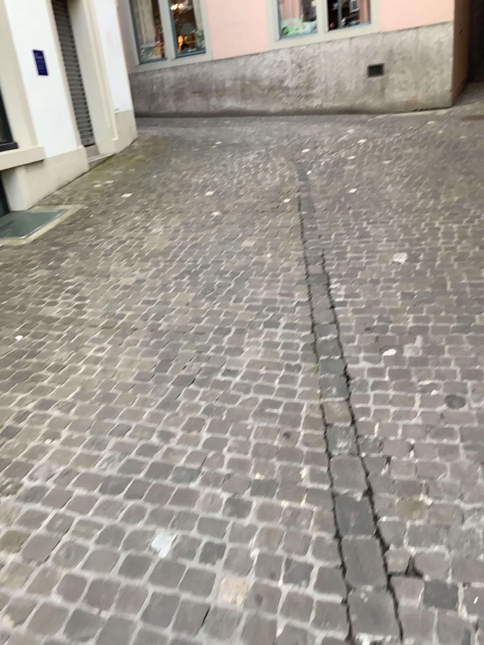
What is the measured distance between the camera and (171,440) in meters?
2.22

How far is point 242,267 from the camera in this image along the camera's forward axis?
12.5 feet

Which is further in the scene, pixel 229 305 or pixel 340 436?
pixel 229 305

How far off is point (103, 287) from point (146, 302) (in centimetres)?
46

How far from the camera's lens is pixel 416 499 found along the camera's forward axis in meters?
1.83

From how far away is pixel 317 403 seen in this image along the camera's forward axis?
237 centimetres

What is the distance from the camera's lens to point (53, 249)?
4.52 metres

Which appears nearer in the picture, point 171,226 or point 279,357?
point 279,357

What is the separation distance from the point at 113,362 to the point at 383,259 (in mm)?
1931

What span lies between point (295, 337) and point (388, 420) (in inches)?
31.9

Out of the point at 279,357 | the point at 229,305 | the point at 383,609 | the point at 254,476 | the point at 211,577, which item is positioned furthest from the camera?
the point at 229,305

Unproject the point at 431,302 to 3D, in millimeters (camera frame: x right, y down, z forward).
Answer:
(1062, -73, 3012)

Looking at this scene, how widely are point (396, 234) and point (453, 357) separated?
170 cm

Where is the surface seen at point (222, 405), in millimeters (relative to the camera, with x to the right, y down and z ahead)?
(-85, 402, 2404)

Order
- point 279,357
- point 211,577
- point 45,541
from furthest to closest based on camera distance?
point 279,357 > point 45,541 > point 211,577

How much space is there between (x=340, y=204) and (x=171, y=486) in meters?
3.46

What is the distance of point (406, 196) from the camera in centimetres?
471

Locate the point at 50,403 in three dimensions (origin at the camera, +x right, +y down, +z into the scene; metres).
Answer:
(-0.89, 0.41, 2.53)

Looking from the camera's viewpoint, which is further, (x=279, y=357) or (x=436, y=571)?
(x=279, y=357)

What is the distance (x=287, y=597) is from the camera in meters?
1.56

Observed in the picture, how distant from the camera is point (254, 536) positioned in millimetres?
1761

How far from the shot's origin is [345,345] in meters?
2.78

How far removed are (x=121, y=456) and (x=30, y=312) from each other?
65.8 inches
